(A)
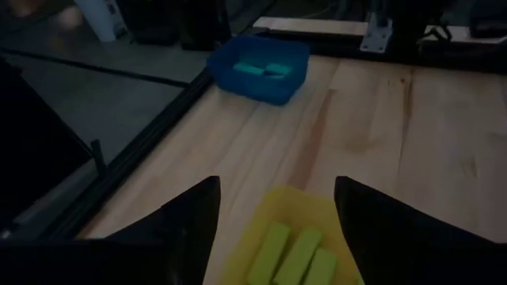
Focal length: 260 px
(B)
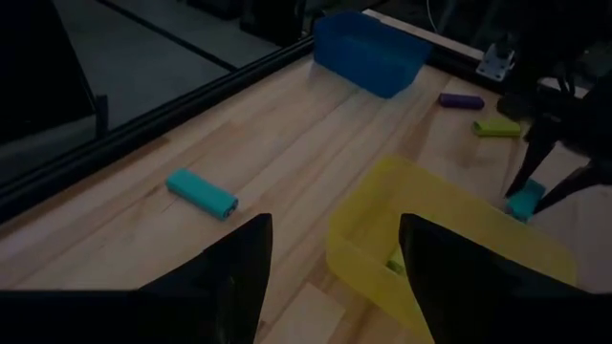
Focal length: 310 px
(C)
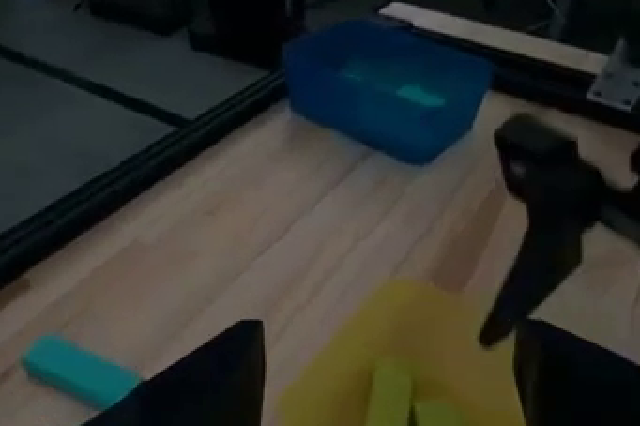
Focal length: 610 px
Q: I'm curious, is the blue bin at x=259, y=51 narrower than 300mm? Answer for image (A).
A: Yes.
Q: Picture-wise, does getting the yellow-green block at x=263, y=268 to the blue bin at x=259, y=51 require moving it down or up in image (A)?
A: Up.
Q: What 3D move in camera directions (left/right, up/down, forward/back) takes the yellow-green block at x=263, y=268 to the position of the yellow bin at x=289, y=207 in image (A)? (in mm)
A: Right 32mm, up 63mm, forward 24mm.
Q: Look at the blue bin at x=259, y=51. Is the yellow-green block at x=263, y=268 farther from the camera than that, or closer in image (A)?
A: Closer.
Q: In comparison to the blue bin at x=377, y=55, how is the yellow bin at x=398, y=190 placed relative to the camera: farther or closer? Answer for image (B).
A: Closer.
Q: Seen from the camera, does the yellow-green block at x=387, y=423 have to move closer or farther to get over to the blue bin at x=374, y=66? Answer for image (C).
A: Farther.
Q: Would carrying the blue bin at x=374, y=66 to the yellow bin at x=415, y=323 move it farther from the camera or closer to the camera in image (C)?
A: Closer.
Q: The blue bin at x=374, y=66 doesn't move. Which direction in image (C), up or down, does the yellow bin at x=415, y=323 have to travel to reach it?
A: Up.
